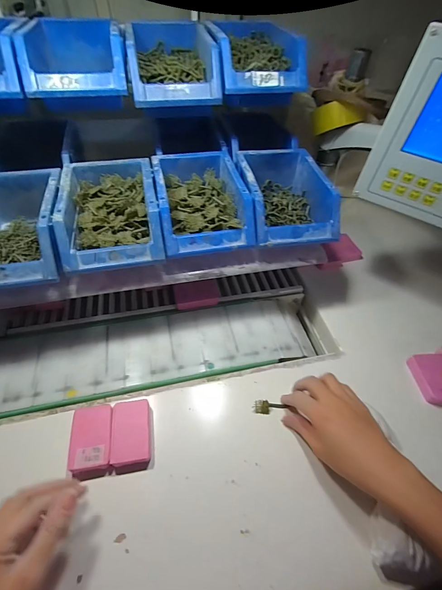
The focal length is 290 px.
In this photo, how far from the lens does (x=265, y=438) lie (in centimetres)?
37.2

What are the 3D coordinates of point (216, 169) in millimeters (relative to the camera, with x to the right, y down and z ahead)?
(-8, -209, 483)

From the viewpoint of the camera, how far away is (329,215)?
417 mm

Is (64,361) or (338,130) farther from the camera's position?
(338,130)

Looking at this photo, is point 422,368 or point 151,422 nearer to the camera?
point 151,422

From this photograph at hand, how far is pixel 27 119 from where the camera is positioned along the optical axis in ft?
1.698

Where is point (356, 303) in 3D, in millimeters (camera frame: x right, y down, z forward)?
(244, 15, 524)

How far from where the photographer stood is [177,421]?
38.0 centimetres

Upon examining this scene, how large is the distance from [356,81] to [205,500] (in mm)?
686

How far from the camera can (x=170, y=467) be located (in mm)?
347

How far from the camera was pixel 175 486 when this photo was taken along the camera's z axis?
0.335m

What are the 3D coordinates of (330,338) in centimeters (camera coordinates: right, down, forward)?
(18.2, 7.2, 48.2)

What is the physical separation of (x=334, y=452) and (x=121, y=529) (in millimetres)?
240

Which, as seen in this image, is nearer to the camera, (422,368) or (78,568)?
(78,568)

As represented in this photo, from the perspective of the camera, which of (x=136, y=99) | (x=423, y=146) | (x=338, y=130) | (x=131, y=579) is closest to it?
(x=131, y=579)

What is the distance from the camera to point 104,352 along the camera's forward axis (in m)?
0.431

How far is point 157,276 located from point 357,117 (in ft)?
1.535

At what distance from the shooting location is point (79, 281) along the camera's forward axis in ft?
1.278

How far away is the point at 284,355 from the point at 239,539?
228 millimetres

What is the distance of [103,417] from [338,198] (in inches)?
16.71

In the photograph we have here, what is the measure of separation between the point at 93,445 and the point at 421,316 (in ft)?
1.772

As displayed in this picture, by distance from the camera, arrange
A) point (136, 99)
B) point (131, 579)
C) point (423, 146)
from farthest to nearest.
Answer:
point (136, 99)
point (423, 146)
point (131, 579)

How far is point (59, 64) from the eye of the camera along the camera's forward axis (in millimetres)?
468
